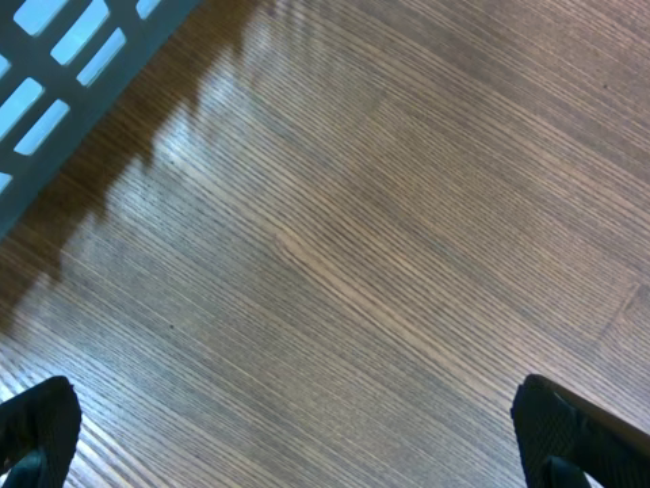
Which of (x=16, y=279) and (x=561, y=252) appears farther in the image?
(x=561, y=252)

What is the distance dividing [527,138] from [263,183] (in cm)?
14.0

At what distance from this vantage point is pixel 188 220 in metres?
0.219

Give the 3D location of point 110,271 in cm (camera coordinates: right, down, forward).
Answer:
(-10.8, 1.4, 21.4)

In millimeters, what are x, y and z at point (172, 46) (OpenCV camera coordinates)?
(-80, -103, 225)

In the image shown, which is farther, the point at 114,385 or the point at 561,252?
the point at 561,252

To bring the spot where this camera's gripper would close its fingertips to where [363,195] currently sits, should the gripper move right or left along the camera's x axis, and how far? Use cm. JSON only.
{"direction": "right", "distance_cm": 2.6}

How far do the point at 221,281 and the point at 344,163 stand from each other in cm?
8.7

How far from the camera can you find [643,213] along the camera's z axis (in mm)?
237

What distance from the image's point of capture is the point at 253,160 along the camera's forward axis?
224 mm

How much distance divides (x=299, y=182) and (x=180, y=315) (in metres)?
0.089

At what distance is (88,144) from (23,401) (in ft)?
0.577

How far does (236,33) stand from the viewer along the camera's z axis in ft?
0.749

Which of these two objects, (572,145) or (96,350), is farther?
(572,145)

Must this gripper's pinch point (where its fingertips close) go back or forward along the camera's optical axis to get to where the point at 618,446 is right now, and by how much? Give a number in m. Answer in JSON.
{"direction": "back", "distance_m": 0.027}

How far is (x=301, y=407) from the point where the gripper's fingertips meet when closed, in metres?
0.130

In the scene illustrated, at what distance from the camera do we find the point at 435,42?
0.236 meters

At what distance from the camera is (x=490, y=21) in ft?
0.784

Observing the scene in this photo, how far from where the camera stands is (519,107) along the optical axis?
0.775ft

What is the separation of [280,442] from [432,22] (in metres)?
0.230

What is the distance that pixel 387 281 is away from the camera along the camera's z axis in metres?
0.224

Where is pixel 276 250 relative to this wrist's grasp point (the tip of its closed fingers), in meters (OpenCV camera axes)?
(-0.018, -0.031, 0.126)

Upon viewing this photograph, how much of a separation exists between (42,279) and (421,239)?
192 millimetres

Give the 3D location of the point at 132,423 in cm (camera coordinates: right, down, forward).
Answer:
(-9.5, 8.8, 20.9)

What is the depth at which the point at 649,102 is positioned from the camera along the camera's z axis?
24.2cm
